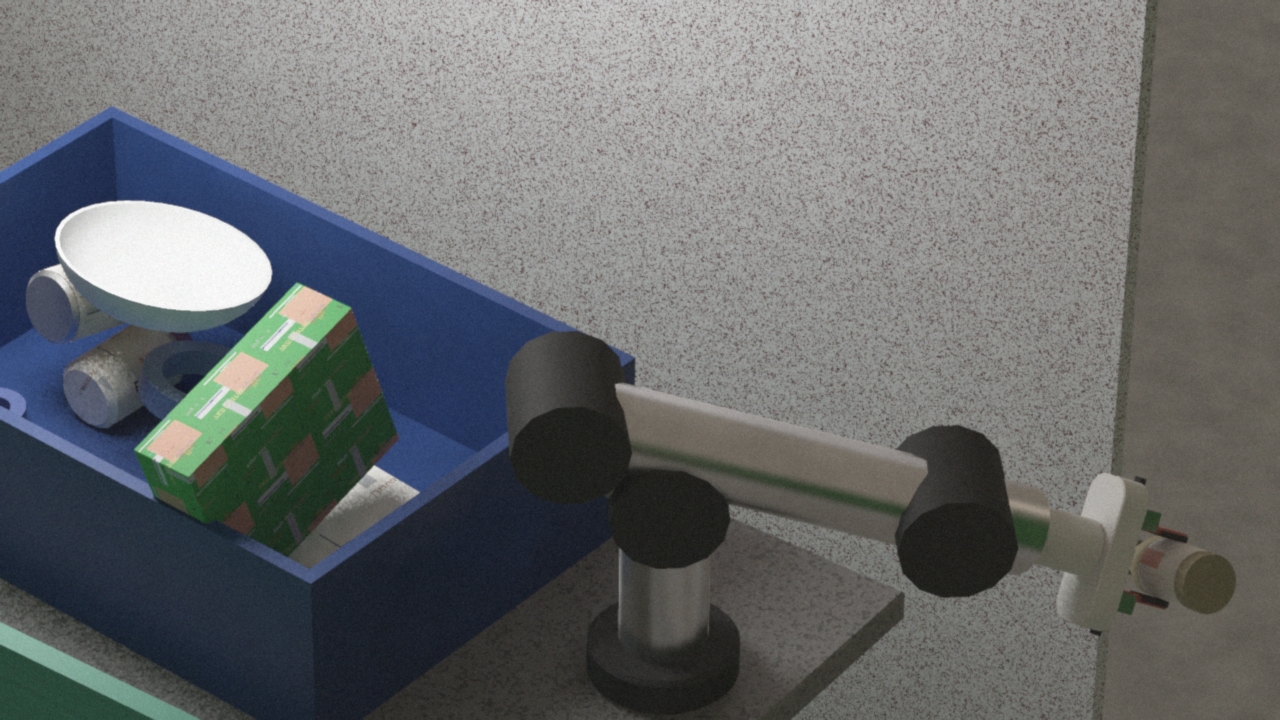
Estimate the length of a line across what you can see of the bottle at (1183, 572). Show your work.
Physical size ≈ 4.8 cm
Opposite edges: (1173, 602), (1193, 546)
Size in pixels = √((1193 − 1173)² + (602 − 546)²) = 59 px
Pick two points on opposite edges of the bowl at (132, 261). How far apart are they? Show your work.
Physical size ≈ 18.1 cm
Opposite edges: (56, 246), (265, 288)
Size in pixels = √((265 − 56)² + (288 − 246)²) = 213 px
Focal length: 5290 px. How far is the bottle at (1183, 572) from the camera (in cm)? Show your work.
Distance from the camera = focal length × physical size ÷ size in pixels = 5290 × 4.8 ÷ 59 = 430.4 cm
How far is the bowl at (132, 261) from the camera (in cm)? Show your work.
Distance from the camera = focal length × physical size ÷ size in pixels = 5290 × 18.1 ÷ 213 = 449.5 cm
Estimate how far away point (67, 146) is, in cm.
463.7
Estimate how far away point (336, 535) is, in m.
4.339
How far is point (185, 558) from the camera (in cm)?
421.9
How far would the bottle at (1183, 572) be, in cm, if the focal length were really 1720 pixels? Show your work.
Distance from the camera = focal length × physical size ÷ size in pixels = 1720 × 4.8 ÷ 59 = 139.9 cm
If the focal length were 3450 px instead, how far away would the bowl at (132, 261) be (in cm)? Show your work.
Distance from the camera = focal length × physical size ÷ size in pixels = 3450 × 18.1 ÷ 213 = 293.2 cm
